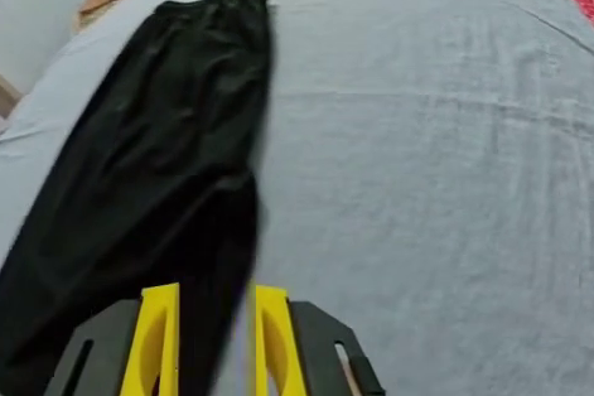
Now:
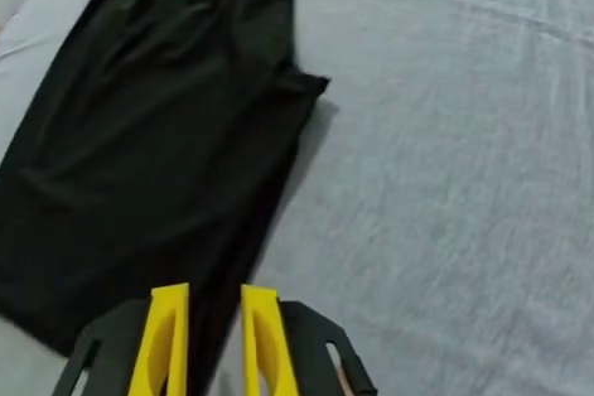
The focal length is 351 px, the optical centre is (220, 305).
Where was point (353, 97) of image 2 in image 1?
[316, 210]
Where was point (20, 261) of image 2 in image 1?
[24, 347]
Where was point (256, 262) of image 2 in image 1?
[223, 369]
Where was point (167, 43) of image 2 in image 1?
[155, 150]
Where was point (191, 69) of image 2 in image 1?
[175, 179]
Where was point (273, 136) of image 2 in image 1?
[239, 254]
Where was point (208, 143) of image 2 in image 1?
[186, 255]
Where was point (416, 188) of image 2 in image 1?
[368, 300]
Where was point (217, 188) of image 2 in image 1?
[191, 300]
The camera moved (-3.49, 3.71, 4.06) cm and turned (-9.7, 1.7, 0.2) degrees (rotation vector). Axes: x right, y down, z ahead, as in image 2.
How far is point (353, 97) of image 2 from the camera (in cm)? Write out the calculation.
Match in image 1: (316, 210)
Lens distortion: too large to triangulate
Estimated depth ≈ 26.8 cm
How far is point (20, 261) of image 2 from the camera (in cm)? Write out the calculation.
Match in image 1: (24, 347)
Lens distortion: too large to triangulate
Estimated depth ≈ 38.1 cm
